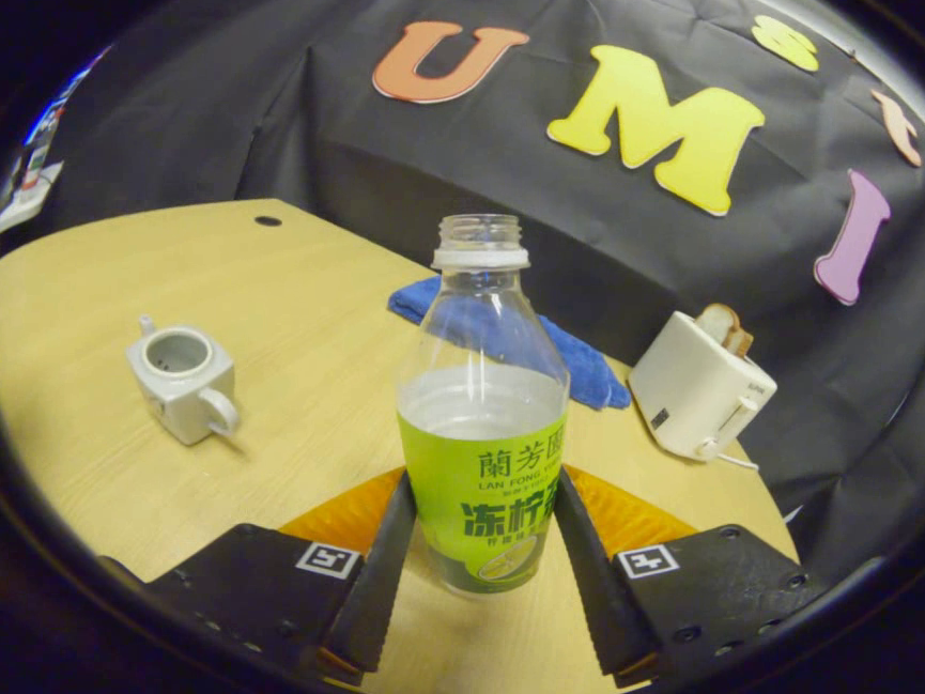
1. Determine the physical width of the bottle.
5.5 centimetres
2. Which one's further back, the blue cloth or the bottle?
The blue cloth
